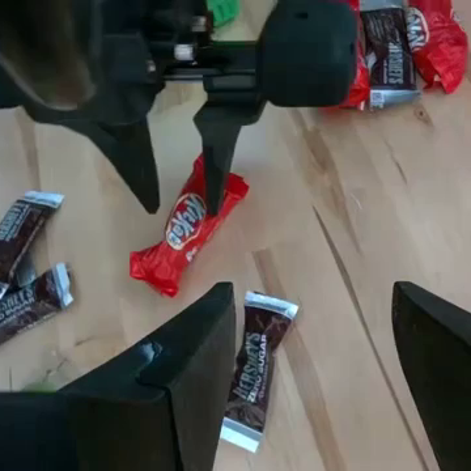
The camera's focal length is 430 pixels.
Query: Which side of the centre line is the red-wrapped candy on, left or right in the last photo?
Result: left
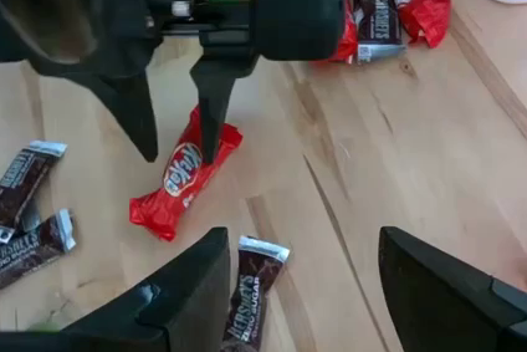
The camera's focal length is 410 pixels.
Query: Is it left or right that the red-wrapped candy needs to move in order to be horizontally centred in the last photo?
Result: right
